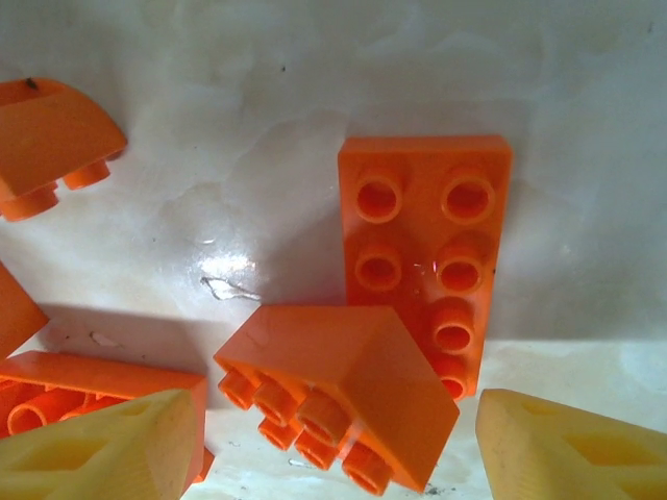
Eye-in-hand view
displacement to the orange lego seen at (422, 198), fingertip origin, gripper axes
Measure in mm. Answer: 16 mm to the right; 48 mm up; 6 mm forward
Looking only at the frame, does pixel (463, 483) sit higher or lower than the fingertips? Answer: lower
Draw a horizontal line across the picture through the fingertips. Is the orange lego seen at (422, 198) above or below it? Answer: above
